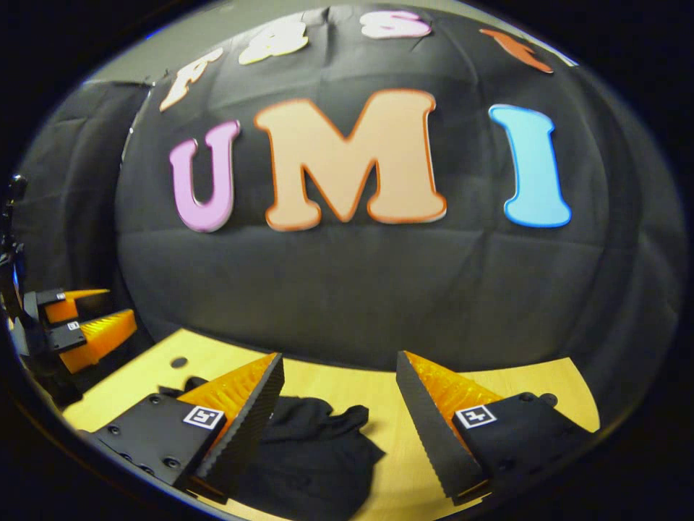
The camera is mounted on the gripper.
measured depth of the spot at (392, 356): 49.0cm.
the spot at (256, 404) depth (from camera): 8.3cm.
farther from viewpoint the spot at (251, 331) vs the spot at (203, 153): The spot at (251, 331).
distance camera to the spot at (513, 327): 41.5cm.
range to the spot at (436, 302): 43.4cm.
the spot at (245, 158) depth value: 42.0cm.
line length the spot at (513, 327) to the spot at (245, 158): 70.3cm.
